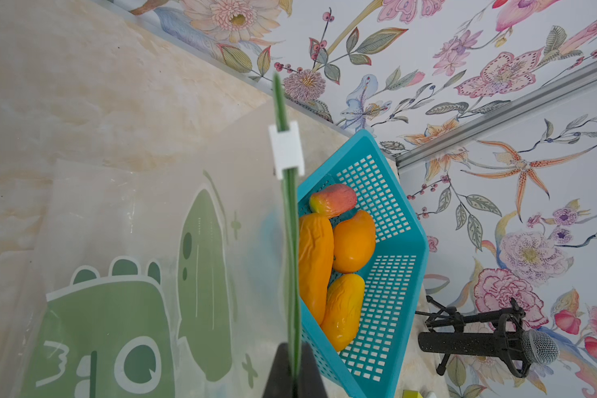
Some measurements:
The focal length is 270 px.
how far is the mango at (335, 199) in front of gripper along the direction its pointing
around 36 cm
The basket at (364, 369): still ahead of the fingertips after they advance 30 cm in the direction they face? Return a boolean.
false
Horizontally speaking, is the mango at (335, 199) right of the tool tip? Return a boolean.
true
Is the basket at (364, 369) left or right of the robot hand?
right
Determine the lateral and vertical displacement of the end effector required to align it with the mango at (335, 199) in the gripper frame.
7 cm right and 11 cm down
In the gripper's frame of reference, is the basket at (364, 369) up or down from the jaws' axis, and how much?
27 cm down
